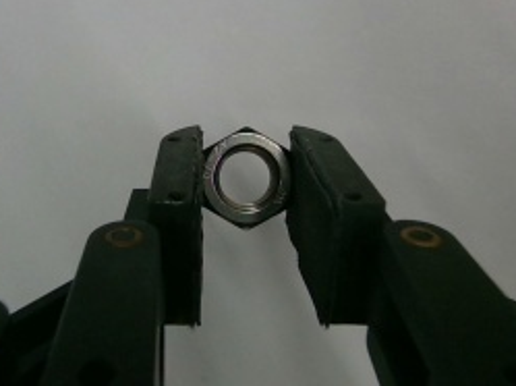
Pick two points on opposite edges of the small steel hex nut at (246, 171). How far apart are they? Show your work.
Physical size ≈ 2.0 cm
Edges: (246, 129), (246, 227)
Size in pixels = 227 - 129 = 98 px
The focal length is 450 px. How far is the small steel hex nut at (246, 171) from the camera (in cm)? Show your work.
Distance from the camera = focal length · physical size / size in pixels = 450 · 2.0 / 98 = 9.2 cm
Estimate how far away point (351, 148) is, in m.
0.138
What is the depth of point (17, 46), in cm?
14.4
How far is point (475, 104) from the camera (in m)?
0.140
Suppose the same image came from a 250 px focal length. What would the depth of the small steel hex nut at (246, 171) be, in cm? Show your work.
Distance from the camera = focal length · physical size / size in pixels = 250 · 2.0 / 98 = 5.1 cm
